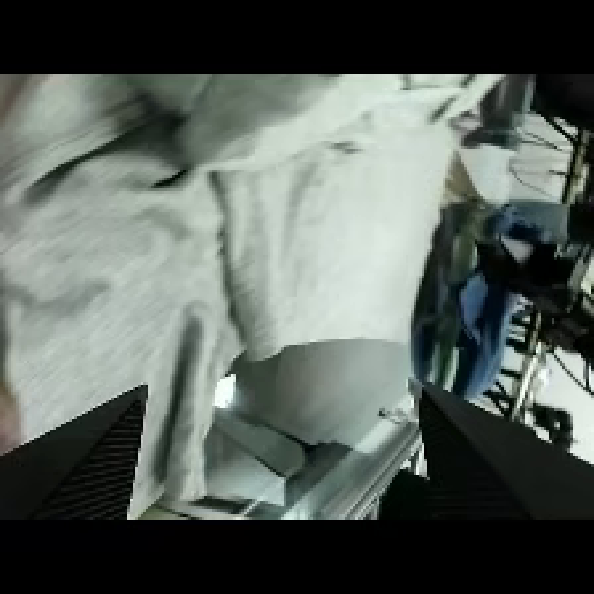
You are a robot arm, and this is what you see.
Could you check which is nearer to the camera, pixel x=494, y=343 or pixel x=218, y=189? pixel x=218, y=189
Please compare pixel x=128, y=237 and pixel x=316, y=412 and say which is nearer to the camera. pixel x=128, y=237
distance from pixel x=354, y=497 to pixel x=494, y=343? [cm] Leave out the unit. 41.0
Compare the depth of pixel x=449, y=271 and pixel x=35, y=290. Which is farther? pixel x=449, y=271
